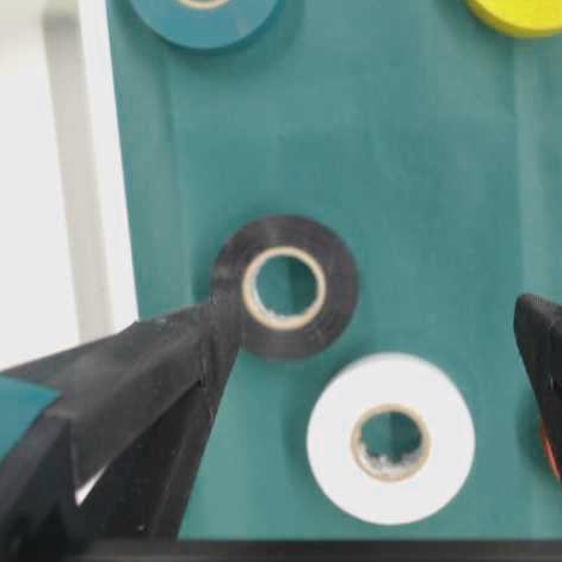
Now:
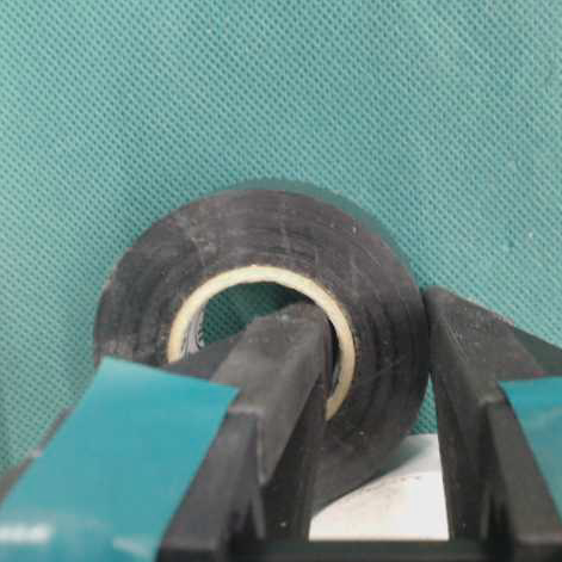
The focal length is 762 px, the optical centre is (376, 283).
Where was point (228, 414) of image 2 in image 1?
on the gripper
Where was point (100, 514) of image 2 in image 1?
on the gripper
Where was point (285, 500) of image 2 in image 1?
on the gripper
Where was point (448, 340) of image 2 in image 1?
on the gripper
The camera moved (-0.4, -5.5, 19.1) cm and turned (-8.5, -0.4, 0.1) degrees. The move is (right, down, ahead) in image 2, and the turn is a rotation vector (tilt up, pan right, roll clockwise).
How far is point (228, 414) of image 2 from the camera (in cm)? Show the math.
Same point in image 1: it moves with the camera, so can't triangulate
Estimated depth ≈ 8.7 cm
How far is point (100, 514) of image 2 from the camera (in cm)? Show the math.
Same point in image 1: it moves with the camera, so can't triangulate
Estimated depth ≈ 7.0 cm
